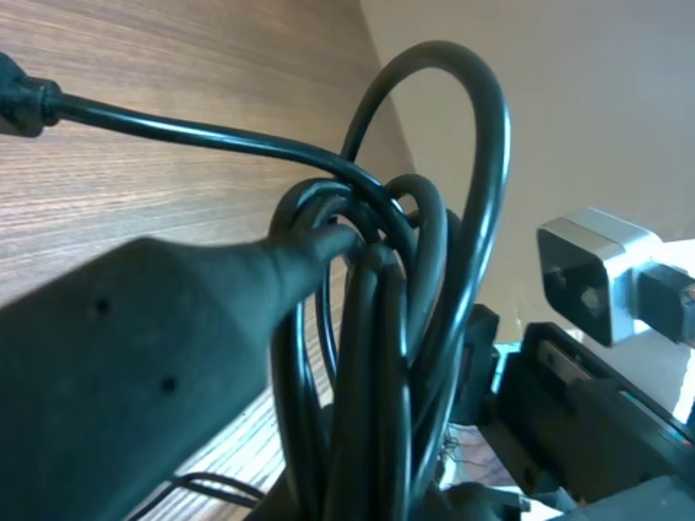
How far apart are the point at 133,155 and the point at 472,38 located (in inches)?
25.94

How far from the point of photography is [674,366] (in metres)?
0.17

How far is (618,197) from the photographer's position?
757 mm

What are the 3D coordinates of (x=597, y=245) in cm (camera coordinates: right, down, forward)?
(8.8, -0.5, 16.3)

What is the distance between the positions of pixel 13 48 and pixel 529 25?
2.400 ft

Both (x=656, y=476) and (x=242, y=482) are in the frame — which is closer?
(x=656, y=476)

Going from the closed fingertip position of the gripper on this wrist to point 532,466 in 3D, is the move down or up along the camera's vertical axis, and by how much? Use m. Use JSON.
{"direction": "down", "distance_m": 0.059}

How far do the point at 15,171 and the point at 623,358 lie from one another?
1.131ft

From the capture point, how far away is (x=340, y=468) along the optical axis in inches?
2.83

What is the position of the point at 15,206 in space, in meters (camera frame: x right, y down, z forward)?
(-0.199, -0.033, 0.284)

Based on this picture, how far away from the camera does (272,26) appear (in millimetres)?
586

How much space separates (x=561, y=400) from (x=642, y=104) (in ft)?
2.28

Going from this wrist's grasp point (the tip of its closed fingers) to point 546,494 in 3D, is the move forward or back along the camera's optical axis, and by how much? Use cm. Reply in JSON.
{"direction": "forward", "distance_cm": 10.7}

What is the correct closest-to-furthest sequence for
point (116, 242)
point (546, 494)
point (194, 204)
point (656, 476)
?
point (656, 476)
point (546, 494)
point (116, 242)
point (194, 204)

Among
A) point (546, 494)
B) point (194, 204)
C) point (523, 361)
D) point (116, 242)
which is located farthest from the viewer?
point (194, 204)

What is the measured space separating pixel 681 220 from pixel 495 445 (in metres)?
0.68

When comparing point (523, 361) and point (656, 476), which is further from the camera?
point (523, 361)

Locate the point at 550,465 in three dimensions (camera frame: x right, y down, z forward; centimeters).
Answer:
(9.0, 9.1, 20.4)

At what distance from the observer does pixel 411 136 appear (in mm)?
894

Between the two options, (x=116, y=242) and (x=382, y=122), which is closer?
(x=116, y=242)

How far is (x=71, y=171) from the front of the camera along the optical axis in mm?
319

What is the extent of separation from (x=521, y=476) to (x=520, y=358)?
0.06 metres

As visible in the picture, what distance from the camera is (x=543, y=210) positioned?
2.695ft

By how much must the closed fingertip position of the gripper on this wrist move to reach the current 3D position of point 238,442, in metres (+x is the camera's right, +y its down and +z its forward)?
(-0.090, 0.114, 0.287)

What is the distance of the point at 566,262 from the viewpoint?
17.6 centimetres

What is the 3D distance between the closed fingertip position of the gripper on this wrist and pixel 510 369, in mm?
167

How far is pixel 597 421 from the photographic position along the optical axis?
0.18 metres
